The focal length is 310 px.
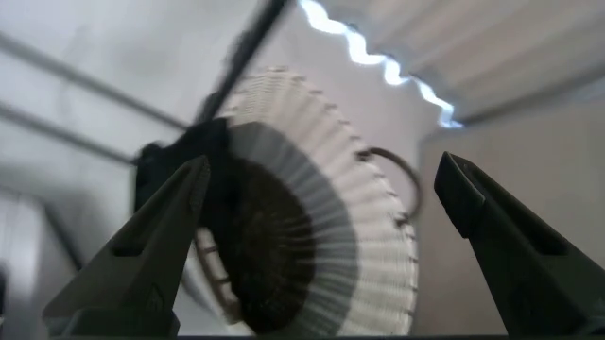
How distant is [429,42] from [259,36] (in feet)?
3.31

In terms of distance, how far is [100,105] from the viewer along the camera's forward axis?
2.411 feet

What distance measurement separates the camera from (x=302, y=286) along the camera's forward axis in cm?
74.9

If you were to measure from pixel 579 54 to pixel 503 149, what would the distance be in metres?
0.40

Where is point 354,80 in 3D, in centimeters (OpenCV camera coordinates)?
(21.5, -34.3, 118.2)

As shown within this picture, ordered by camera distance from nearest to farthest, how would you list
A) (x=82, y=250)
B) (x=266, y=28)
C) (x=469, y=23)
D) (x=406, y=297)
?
(x=266, y=28), (x=406, y=297), (x=82, y=250), (x=469, y=23)

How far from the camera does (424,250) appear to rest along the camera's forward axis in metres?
1.12

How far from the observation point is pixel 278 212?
0.80m

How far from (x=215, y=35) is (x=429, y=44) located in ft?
2.60

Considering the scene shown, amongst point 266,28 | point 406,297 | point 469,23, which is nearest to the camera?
point 266,28

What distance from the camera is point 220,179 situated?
393 mm

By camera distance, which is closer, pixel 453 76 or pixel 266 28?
pixel 266 28

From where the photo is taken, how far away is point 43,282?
17.71 inches

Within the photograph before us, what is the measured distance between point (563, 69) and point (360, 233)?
104.8cm

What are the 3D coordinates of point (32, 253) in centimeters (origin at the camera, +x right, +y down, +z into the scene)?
(-39.4, 12.6, 44.9)

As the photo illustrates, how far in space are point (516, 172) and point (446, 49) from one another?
0.52 meters

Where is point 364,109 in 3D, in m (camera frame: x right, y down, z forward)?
(0.256, -0.234, 1.187)

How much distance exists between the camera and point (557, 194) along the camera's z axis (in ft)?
2.84

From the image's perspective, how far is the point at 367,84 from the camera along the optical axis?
3.972 feet

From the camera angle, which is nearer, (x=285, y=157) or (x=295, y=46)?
(x=285, y=157)

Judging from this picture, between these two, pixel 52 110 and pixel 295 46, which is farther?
pixel 295 46

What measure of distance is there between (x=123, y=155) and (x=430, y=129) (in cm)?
118.3

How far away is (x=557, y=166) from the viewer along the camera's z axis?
89.2 centimetres
